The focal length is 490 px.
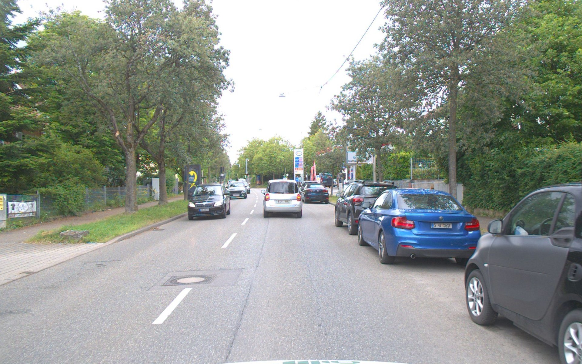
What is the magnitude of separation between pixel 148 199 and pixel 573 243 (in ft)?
111

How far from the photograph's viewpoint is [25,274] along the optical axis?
29.7 ft

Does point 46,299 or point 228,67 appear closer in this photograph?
point 46,299

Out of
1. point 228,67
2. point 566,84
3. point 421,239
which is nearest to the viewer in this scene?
point 421,239

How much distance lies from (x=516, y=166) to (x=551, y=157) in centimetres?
170

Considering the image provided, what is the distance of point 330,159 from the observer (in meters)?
41.8

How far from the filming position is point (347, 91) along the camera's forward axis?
934 inches

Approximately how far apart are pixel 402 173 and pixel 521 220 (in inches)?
1174

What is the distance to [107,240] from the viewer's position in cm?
1358

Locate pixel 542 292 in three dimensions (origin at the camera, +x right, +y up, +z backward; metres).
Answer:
(2.18, -0.96, -4.33)

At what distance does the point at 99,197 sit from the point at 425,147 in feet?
59.5

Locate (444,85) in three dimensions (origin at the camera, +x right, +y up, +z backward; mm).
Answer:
(4112, 2466, -13554)

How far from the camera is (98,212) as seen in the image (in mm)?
24423

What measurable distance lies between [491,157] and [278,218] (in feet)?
27.9

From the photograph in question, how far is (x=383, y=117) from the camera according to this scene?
887 inches

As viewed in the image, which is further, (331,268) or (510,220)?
(331,268)

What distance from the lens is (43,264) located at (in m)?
10.1

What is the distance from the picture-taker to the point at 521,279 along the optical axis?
460 centimetres

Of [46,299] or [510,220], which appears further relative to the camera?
[46,299]

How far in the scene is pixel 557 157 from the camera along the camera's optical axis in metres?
14.1

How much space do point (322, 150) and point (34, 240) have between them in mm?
30451

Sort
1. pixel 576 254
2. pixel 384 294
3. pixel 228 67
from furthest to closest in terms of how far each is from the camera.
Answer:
pixel 228 67 > pixel 384 294 > pixel 576 254

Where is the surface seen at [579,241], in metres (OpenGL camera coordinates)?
(2.29, -0.48, -3.95)
